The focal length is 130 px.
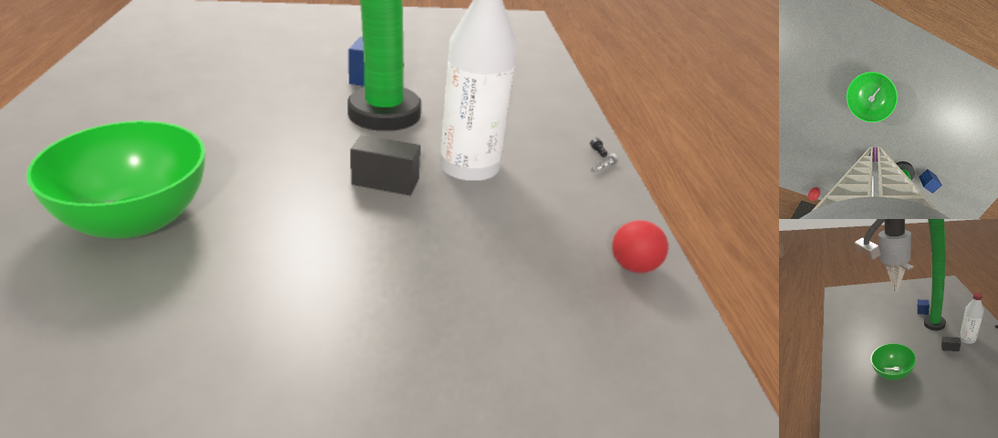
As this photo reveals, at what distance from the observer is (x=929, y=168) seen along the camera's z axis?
514 millimetres

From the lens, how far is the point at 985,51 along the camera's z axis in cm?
112.0

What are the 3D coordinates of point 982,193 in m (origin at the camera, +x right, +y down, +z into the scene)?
(0.392, 0.356, 0.574)

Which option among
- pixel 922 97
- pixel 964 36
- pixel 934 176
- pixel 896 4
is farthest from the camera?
pixel 964 36

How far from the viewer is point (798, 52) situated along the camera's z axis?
0.35 meters

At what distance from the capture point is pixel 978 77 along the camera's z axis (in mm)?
435

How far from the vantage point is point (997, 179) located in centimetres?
55.9

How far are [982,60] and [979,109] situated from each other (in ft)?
3.00

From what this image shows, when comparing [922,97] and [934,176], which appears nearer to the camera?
[922,97]

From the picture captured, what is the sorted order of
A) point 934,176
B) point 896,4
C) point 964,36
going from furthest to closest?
point 964,36
point 896,4
point 934,176

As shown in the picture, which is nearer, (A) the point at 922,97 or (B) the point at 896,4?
(A) the point at 922,97

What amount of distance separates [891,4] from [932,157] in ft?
3.54

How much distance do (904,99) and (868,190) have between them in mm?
370

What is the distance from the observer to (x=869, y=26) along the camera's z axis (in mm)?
359

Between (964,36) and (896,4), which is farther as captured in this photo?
(964,36)

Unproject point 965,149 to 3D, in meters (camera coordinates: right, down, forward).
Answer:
(0.284, 0.149, 0.505)

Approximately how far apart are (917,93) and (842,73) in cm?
25.3

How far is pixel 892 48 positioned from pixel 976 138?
43.6cm

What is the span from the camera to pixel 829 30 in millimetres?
349

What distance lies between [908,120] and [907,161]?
0.17 m

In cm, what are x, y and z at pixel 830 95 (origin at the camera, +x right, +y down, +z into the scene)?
(-19.1, -4.5, 39.7)

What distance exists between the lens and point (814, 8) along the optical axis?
330mm

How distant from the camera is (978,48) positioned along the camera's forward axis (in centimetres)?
110.8
